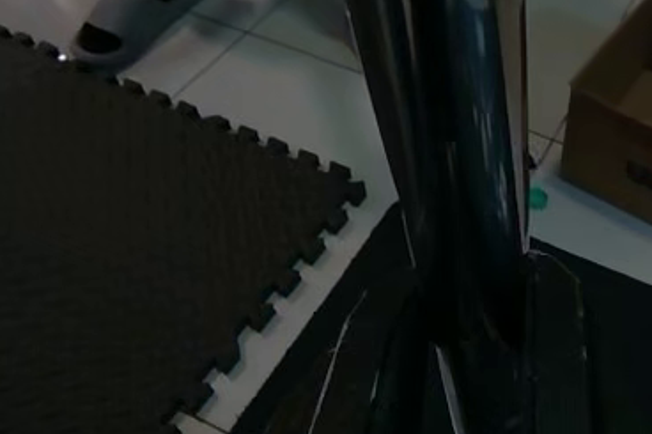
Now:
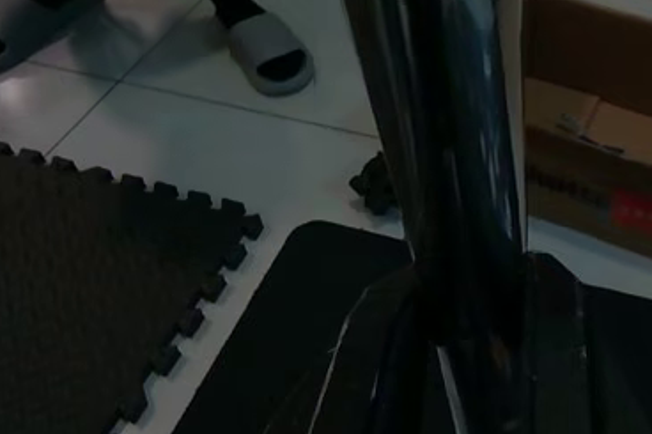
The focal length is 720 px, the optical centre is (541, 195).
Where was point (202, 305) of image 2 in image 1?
[300, 266]
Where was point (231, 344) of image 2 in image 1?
[323, 310]
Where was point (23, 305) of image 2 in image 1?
[138, 243]
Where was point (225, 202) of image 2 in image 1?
[333, 165]
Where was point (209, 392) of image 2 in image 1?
[298, 356]
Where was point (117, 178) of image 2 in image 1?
[235, 128]
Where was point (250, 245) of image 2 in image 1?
[352, 212]
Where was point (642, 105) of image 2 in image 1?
out of view
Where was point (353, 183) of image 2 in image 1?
hidden
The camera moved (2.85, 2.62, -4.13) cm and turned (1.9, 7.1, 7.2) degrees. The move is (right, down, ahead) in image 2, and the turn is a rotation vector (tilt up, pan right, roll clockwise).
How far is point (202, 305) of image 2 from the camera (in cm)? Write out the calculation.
In image 1: (300, 266)
Lens distortion: small
Without the rotation = (300, 266) rotated by (-1.9, -7.1, -7.2) degrees = (208, 332)
Shift in y = 332 - 305 = 27 px
Pixels from centre = 332 - 195 = 137 px
Depth = (focal length * move down - pixels from centre * move ahead) / shift = (720 * 2.62 - 137 * (-4.13)) / 27 = (1886.4 - (-565.81)) / 27 = 2452.21 / 27 = 90.8 cm
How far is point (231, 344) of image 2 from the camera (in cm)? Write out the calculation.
In image 1: (323, 310)
Lens distortion: small
Without the rotation = (323, 310) rotated by (-1.9, -7.1, -7.2) degrees = (239, 374)
Shift in y = 374 - 344 = 30 px
Pixels from centre = 374 - 195 = 179 px
Depth = (focal length * move down - pixels from centre * move ahead) / shift = (720 * 2.62 - 179 * (-4.13)) / 30 = (1886.4 - (-739.27)) / 30 = 2625.67 / 30 = 87.5 cm
